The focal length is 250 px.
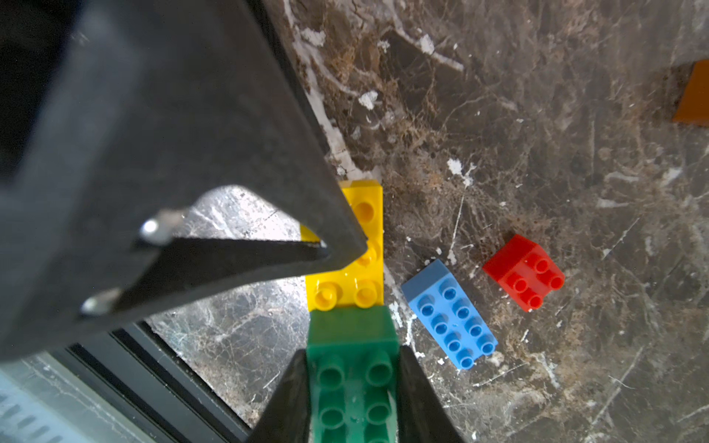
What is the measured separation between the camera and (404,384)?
7.6cm

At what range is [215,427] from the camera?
0.19 m

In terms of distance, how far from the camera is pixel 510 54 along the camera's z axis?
0.14 meters

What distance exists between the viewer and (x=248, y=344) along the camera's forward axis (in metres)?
0.17

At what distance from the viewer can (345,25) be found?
4.99 inches

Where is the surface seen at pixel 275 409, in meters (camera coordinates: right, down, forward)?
(-0.021, 0.047, 0.066)

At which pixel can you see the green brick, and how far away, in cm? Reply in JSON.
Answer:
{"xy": [351, 333], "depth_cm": 8.8}

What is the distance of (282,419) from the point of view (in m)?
0.06

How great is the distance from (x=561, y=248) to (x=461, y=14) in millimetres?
154

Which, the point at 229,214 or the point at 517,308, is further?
the point at 517,308

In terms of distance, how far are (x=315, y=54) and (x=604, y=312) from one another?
265 millimetres

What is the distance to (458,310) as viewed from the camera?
15.1 centimetres

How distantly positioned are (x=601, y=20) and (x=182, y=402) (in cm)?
34.7

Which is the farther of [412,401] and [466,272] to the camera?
[466,272]

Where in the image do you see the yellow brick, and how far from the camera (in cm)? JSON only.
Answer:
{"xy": [346, 292], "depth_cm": 9.9}

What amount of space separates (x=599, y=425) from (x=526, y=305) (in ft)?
0.58

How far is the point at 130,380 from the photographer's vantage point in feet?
0.56

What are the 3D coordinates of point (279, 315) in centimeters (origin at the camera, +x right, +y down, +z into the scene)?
(-5.0, 6.0, 16.9)

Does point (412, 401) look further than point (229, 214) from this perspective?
No
